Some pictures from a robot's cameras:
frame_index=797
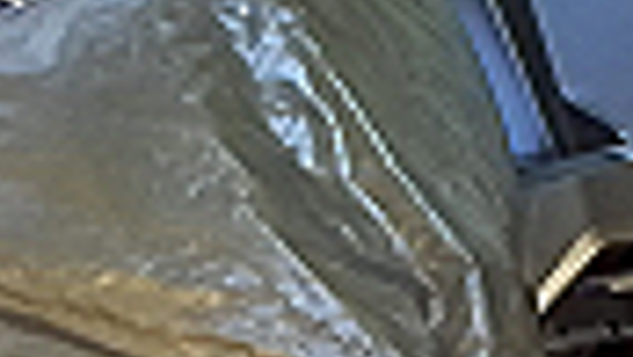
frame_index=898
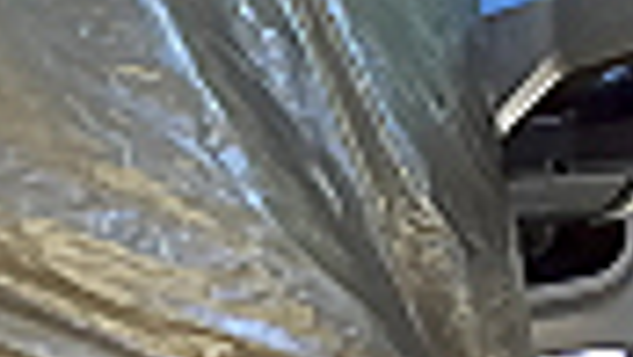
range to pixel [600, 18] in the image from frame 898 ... 9.8 inches
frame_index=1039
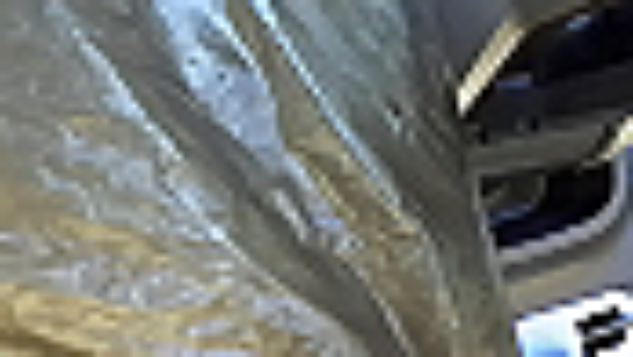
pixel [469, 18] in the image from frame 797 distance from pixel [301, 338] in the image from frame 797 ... 19.7 inches
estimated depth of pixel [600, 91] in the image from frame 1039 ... 9.4 inches
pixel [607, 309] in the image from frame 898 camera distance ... 18.4 inches
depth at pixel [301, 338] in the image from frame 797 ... 4.9 inches
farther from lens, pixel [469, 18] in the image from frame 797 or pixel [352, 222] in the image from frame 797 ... pixel [469, 18] in the image from frame 797
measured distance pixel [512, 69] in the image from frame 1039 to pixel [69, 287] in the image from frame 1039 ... 8.7 inches
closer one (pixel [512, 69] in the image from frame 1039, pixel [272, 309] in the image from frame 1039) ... pixel [272, 309] in the image from frame 1039
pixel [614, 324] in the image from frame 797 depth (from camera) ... 11.4 inches
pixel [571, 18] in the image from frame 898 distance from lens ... 10.4 inches
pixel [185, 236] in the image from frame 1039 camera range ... 5.0 inches
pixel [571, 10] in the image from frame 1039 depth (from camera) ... 9.7 inches
